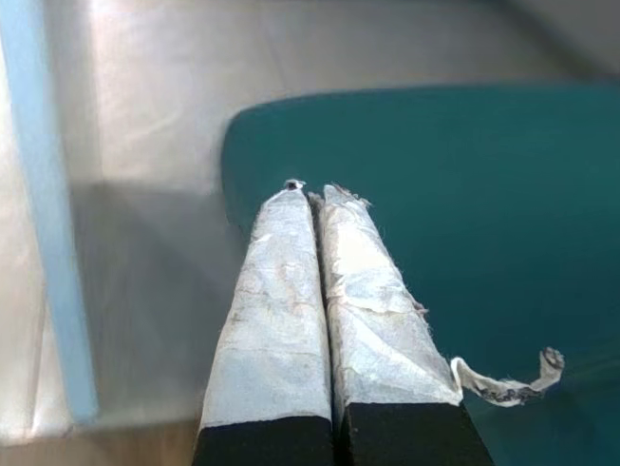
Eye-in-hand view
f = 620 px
### Of the two, point (x=205, y=57) and point (x=547, y=15), which one is farther back?
Point (x=547, y=15).

### Point (x=552, y=44) vs point (x=168, y=35), which is nearer the lens?
Point (x=168, y=35).

### dist point (x=547, y=15) to point (x=354, y=48)? A rough figure will do.
Around 0.7 m.

### Depth check: which is nearer the camera, point (x=27, y=445) or point (x=201, y=254)?
Point (x=27, y=445).

### Does point (x=354, y=48) fall at a range of less than 1 m from the camera? Reply YES or NO.
NO.

### Distance of point (x=205, y=57) relative to point (x=27, y=445)? A rough figure will do.
Around 1.3 m.

